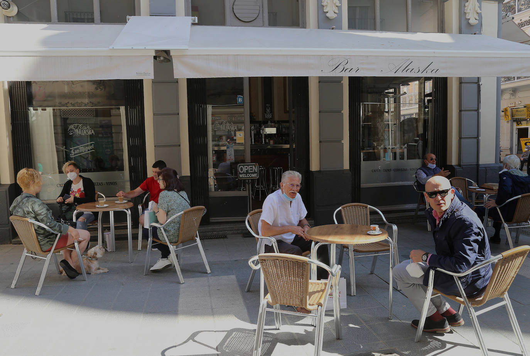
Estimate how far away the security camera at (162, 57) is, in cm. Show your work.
Endpoints: (153, 56), (170, 57)
Physical span ≈ 20.5 cm
Span in the image = √((170 - 153)² + (57 - 56)²) = 17 px
Focal length ≈ 440 px
Distance from the camera = focal length × physical span / span in the image = 440 × 20.5 / 17 = 530.6 cm
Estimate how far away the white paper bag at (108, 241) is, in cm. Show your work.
Endpoints: (107, 231), (109, 251)
Physical span ≈ 29.5 cm
Span in the image = √((109 - 107)² + (251 - 231)²) = 20 px
Distance from the camera = focal length × physical span / span in the image = 440 × 29.5 / 20 = 649.0 cm
